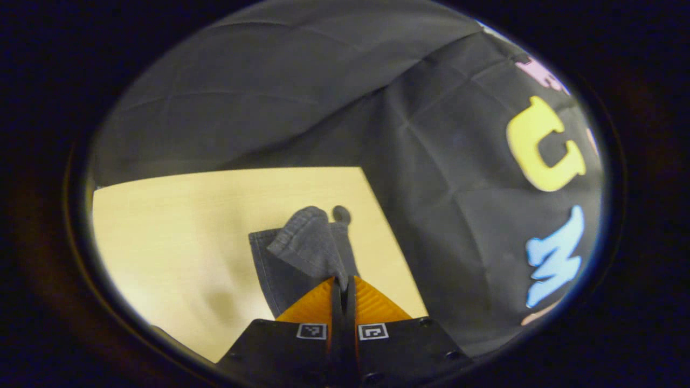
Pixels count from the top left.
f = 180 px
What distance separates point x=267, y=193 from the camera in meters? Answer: 0.356 metres
